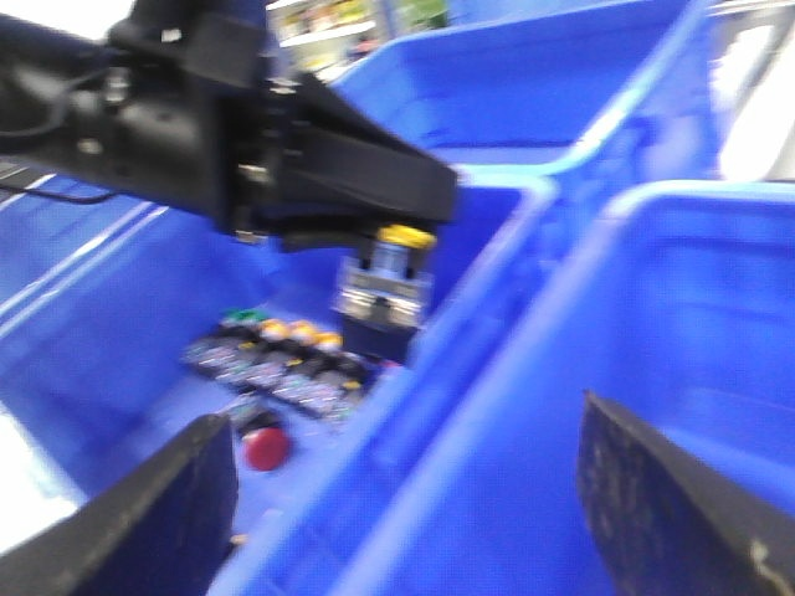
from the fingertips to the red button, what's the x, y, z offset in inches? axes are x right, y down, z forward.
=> (-4.4, 3.9, 14.8)
